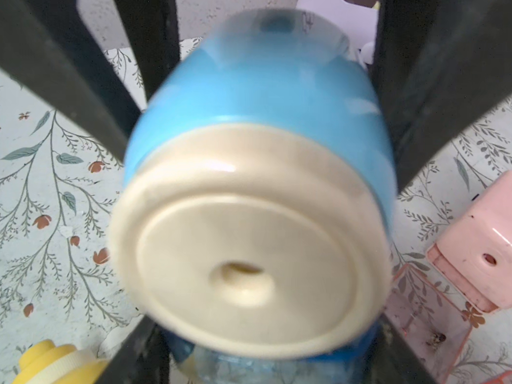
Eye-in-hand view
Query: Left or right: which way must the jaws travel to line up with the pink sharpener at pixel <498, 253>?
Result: right
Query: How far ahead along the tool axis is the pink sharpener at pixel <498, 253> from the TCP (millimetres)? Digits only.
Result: 88
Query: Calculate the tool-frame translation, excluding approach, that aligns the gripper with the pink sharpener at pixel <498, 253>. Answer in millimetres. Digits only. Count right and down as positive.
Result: [140, 56]
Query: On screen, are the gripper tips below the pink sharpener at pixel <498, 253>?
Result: yes
